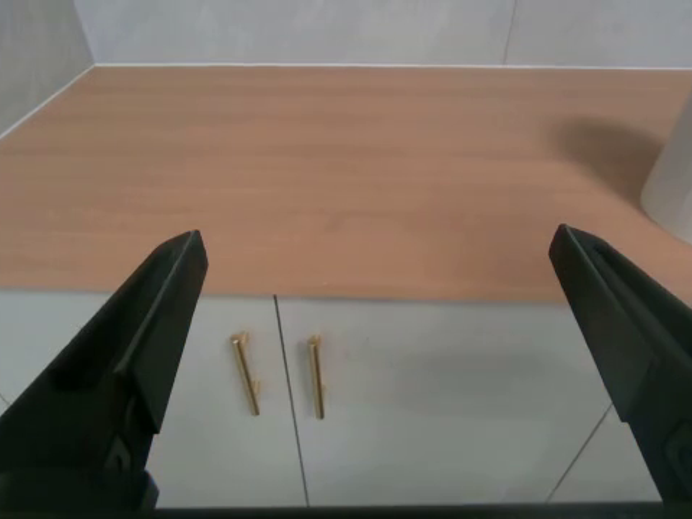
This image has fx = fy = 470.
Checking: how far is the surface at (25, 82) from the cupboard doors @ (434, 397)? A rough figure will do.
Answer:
76 cm.
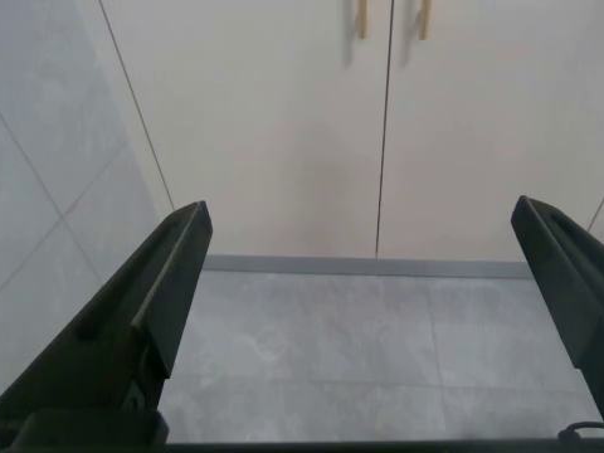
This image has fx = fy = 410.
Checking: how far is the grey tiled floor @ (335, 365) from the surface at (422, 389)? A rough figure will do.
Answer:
18 cm.
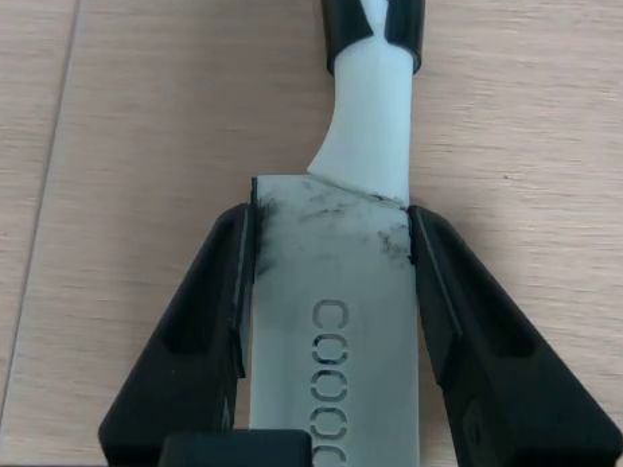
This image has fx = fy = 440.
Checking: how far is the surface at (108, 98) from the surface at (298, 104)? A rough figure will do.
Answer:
7 cm.
